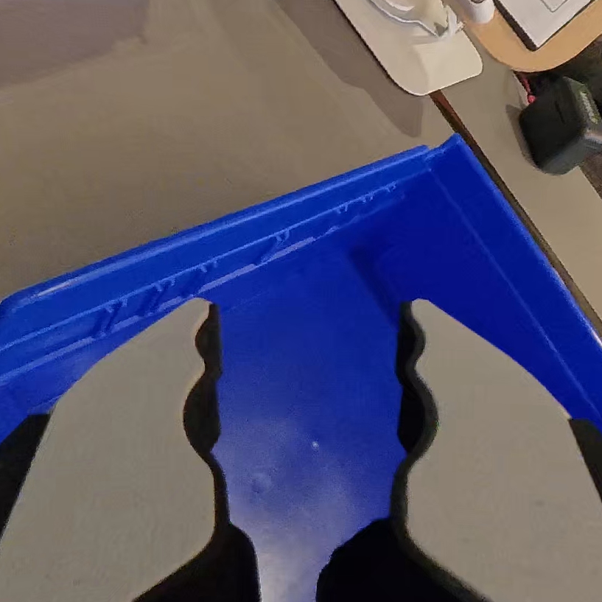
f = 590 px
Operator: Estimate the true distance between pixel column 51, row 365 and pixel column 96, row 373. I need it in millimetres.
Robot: It comes to 158mm.
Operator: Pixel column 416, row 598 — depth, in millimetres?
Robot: Its depth is about 69mm.
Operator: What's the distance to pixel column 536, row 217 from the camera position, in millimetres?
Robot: Pixel column 536, row 217 sits about 581mm away.
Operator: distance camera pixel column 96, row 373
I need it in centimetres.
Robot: Roughly 10.2cm.
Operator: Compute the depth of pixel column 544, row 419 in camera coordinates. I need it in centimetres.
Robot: Depth: 9.1cm.
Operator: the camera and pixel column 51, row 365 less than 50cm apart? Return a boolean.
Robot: True
